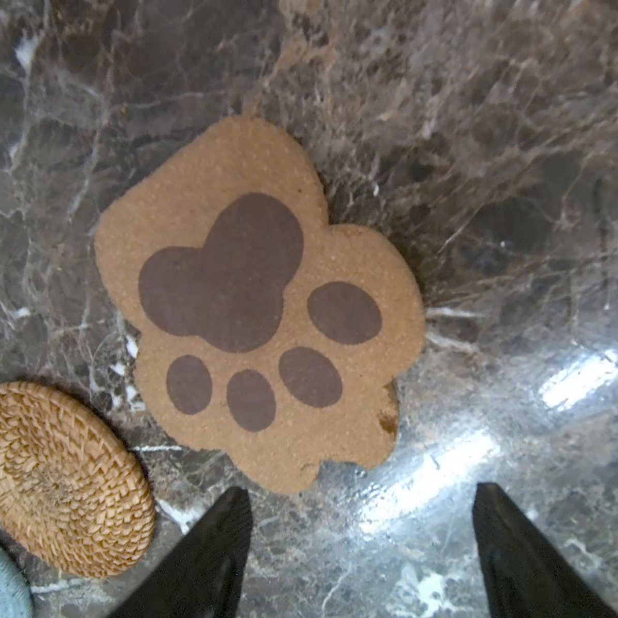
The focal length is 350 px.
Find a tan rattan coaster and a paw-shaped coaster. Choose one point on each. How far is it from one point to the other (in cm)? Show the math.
Tan rattan coaster: at (59, 481), depth ≈ 17.0 cm
Paw-shaped coaster: at (272, 303), depth ≈ 12.0 cm
Gap in the image plane ≈ 14.3 cm
Depth gap = 17.0 - 12.0 = 5.0 cm
Straight-line distance = √(gap in the image plane² + depth gap²) = √(14.3² + 5.0²) = 15.1 cm
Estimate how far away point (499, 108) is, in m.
0.095
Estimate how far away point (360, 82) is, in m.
0.100
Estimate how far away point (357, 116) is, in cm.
10.3
